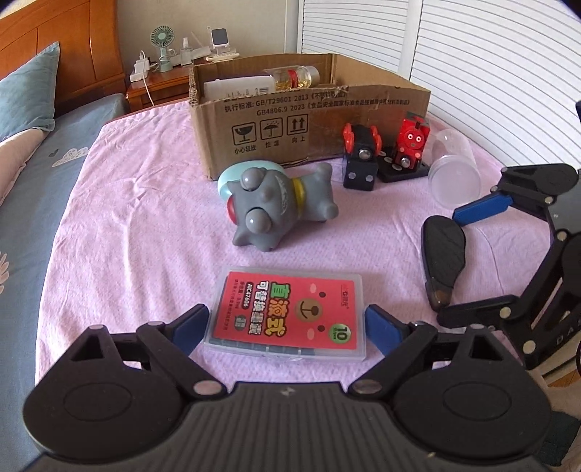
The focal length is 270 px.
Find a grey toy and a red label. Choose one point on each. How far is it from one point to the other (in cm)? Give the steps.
Grey toy: pixel (267, 202), depth ≈ 16.5 cm
Red label: pixel (263, 308), depth ≈ 14.7 cm
Difference across the image ≈ 6.2 cm
Depth difference = 16.5 − 14.7 = 1.8 cm
Straight-line distance = √(difference across the image² + depth difference²) = √(6.2² + 1.8²) = 6.5 cm
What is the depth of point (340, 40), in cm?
82.1
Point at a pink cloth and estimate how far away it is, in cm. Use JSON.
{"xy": [142, 248], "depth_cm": 18.9}
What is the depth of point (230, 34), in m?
0.976
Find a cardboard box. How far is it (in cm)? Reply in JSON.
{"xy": [293, 126], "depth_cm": 22.4}
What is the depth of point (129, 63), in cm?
82.2
